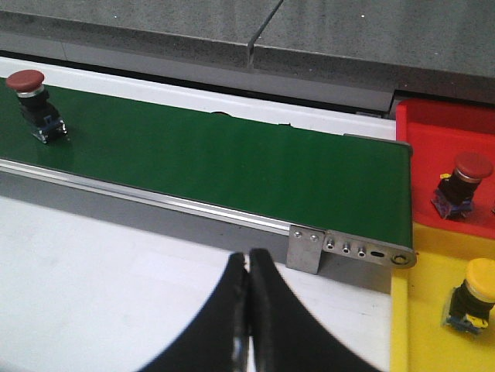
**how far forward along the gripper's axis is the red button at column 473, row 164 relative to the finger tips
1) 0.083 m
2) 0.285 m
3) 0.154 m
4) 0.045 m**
2

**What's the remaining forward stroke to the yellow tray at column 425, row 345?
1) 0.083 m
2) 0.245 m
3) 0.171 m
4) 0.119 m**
3

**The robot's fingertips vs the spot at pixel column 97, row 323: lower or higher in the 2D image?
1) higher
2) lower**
1

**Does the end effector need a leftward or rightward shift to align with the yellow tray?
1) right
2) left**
1

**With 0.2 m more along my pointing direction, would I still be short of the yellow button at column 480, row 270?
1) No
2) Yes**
1

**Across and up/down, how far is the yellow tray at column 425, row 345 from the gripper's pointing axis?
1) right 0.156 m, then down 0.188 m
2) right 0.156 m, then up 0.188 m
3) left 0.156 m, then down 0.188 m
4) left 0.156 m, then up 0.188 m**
1

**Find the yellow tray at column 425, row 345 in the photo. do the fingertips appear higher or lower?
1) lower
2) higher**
2

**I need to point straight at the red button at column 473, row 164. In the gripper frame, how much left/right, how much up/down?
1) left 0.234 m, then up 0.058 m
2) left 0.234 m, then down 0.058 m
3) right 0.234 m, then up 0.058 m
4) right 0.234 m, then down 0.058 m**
4

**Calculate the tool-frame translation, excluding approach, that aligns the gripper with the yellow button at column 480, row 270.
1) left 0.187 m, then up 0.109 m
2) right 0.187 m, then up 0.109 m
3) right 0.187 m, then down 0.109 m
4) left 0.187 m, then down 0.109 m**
3

